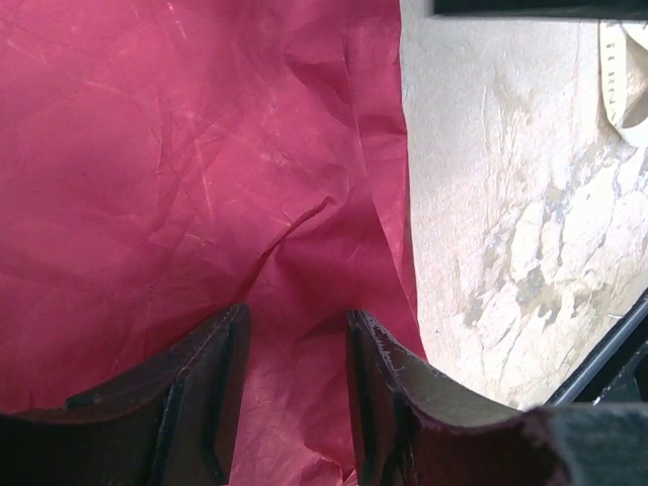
Q: How far apart are the spot at pixel (119, 248) and the spot at pixel (428, 69) in real space, point to point? Tell me briefly.
A: ~142 millimeters
Q: How far apart are the spot at pixel (297, 291) and the spot at pixel (138, 397) in real space, point to point? Tell me briefly.
A: ~81 millimeters
Q: How far apart are the spot at pixel (338, 454) and the spot at pixel (326, 449) in real space, point to point? Tell me briefly.
A: ~5 millimeters
Q: Depth check: is the spot at pixel (240, 328) in front of the spot at pixel (138, 397) from the camera's point of view? Answer yes or no.
A: No
Q: depth of the spot at pixel (338, 454)
Tell me briefly.
A: Maybe 157 millimeters.
Q: what depth is the spot at pixel (297, 291) at
Answer in a sentence.
A: I'd say 149 millimeters.
Q: the spot at pixel (119, 248) further from lens than the spot at pixel (428, 69)
Answer yes or no.
A: No
Q: How far into the scene is the spot at pixel (326, 449), counting from the camera? Tell me briefly.
A: 156 millimeters or so.
